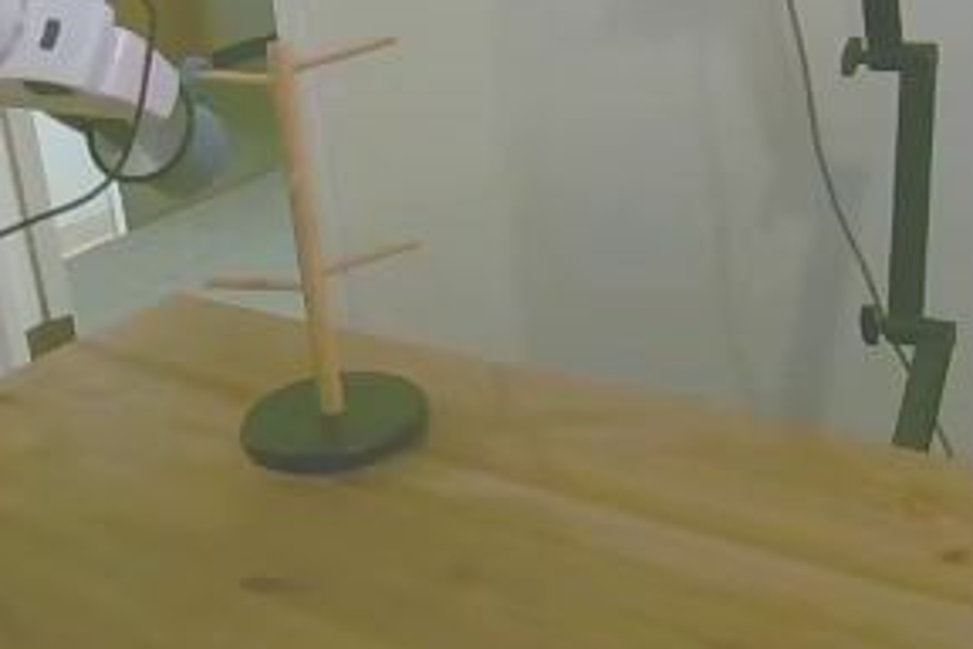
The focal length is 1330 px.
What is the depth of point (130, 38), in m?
0.892
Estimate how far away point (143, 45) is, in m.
0.901
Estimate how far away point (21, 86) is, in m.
0.868
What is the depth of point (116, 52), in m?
0.886
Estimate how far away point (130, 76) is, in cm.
89.1
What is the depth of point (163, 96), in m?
0.923
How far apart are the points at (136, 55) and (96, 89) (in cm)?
3.8
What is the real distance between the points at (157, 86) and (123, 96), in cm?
3.4
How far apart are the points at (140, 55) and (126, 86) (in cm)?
2.4
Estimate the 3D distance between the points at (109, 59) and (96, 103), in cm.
5.7
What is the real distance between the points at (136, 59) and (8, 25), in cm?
8.9
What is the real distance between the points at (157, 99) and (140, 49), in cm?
3.9
